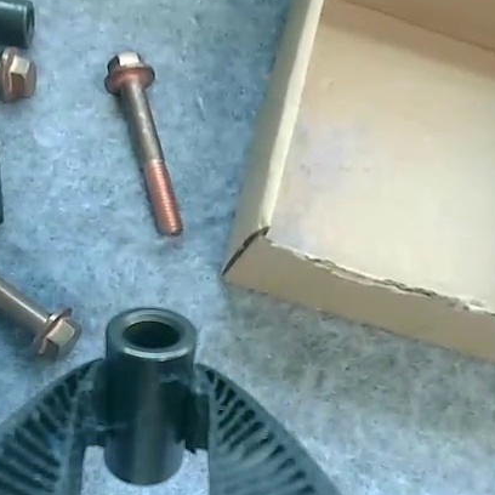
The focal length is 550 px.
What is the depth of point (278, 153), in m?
0.168
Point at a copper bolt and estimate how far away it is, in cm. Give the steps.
Pixel: (127, 80)
Edges: (125, 52), (157, 229)
Size in the image = √((157 - 125)² + (229 - 52)²) = 180 px
Real size ≈ 7.1 cm
Depth = focal length × real size / size in the image = 550 × 7.1 / 180 = 21.7 cm
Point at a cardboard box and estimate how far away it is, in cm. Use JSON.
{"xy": [394, 210], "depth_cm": 22.8}
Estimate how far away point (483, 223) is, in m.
0.232
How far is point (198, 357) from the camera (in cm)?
20.0
